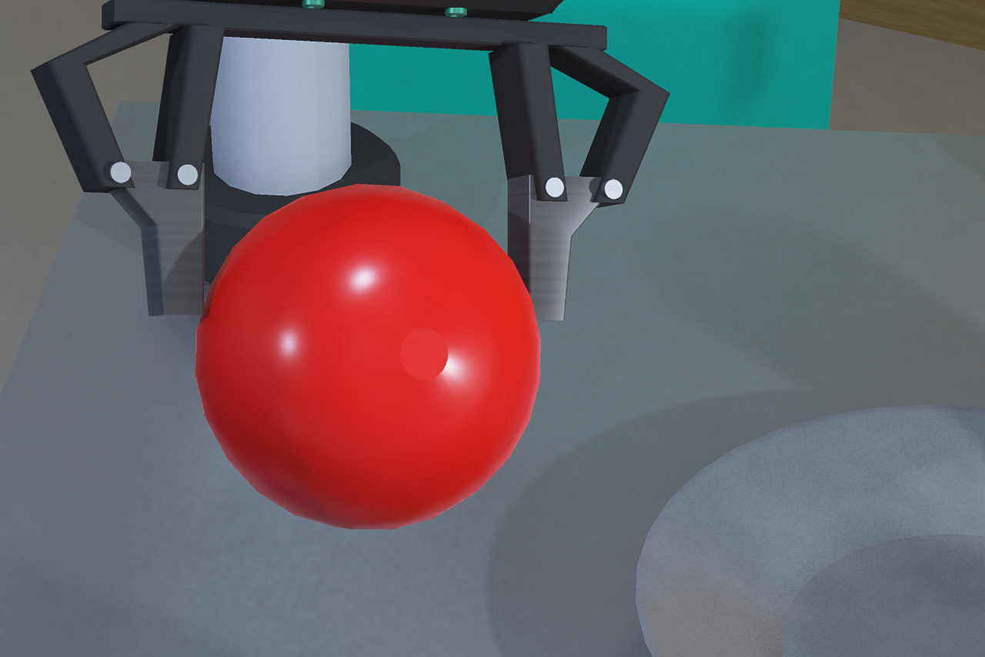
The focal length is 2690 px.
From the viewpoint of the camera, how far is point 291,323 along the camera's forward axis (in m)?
0.576

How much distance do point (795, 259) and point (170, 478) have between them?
0.268 meters

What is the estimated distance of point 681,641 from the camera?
803 mm

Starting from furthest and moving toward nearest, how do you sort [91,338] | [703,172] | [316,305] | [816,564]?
[703,172], [91,338], [816,564], [316,305]

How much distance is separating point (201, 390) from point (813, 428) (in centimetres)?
33.9

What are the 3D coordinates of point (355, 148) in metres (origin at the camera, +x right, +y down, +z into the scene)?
(-0.052, -0.069, 1.030)

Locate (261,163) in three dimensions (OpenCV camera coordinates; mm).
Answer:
(-85, -61, 991)

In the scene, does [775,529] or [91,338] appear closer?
[775,529]

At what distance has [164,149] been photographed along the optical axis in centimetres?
59.9

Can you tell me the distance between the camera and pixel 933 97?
3.181 metres

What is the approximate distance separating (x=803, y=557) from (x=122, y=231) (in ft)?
1.062

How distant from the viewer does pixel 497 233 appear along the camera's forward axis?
1045 millimetres

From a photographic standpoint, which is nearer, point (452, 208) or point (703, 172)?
point (452, 208)

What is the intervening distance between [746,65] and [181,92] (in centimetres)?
169.8

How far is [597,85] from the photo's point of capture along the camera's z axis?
643 millimetres

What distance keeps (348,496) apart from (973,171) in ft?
1.845

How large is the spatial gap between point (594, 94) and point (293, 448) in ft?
5.648

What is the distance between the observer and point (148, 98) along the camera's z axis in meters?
3.157

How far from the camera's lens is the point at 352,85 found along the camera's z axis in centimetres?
229.4

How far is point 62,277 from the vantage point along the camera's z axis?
101.4 cm

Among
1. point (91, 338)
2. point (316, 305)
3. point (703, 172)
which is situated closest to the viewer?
point (316, 305)

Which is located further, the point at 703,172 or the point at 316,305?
the point at 703,172

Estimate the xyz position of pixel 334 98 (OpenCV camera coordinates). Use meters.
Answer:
(-0.058, -0.085, 0.989)
